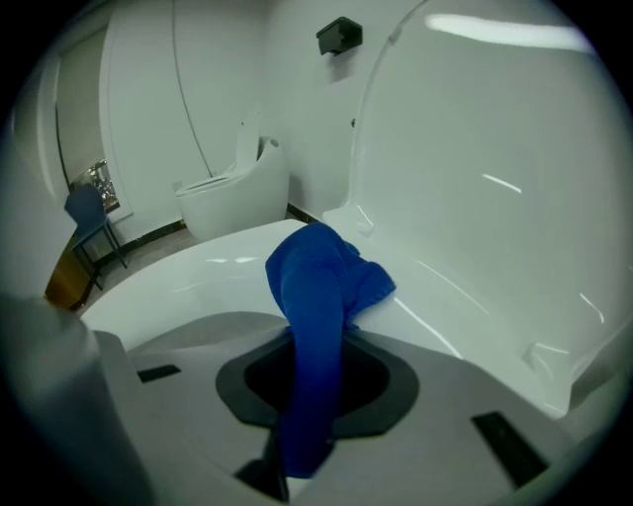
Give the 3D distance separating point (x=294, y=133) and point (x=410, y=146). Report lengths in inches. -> About 41.2 in
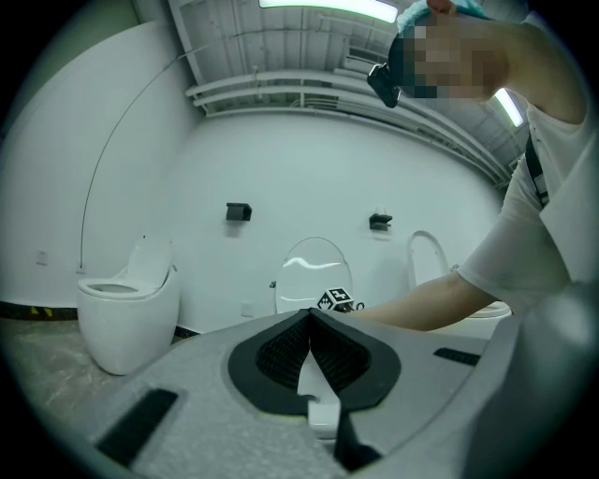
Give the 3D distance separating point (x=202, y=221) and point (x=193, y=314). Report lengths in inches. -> About 29.9 in
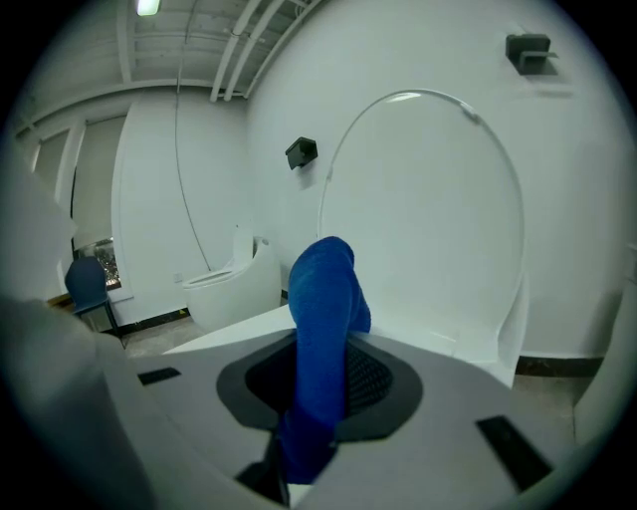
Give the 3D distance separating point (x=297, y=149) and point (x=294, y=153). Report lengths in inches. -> About 1.4 in
